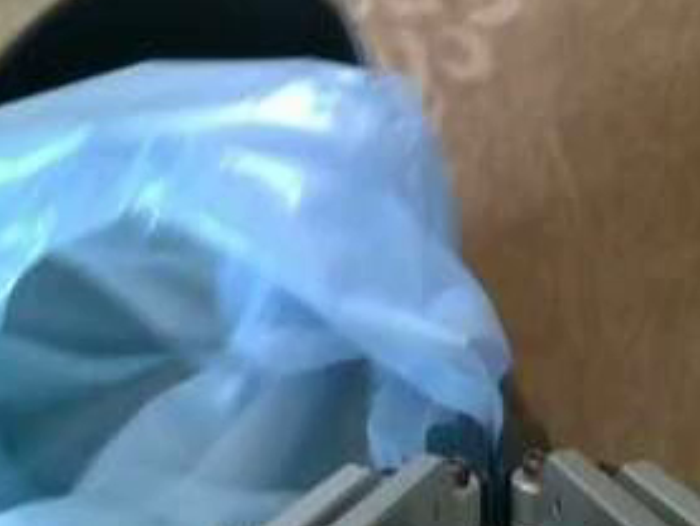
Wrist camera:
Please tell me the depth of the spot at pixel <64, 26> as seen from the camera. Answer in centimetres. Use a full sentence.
The z-distance from the camera to the spot at pixel <64, 26> is 37.4 centimetres.
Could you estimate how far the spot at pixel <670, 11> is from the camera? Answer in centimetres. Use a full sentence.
The z-distance from the camera to the spot at pixel <670, 11> is 56.1 centimetres.
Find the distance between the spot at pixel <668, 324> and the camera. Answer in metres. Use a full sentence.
The camera sees the spot at pixel <668, 324> at a depth of 0.478 metres.
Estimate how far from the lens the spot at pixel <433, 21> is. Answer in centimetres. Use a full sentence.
The camera sees the spot at pixel <433, 21> at a depth of 64.1 centimetres.
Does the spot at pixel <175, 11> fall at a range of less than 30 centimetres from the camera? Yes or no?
No
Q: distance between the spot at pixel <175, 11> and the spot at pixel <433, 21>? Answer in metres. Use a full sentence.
The straight-line distance between the spot at pixel <175, 11> and the spot at pixel <433, 21> is 0.307 metres.
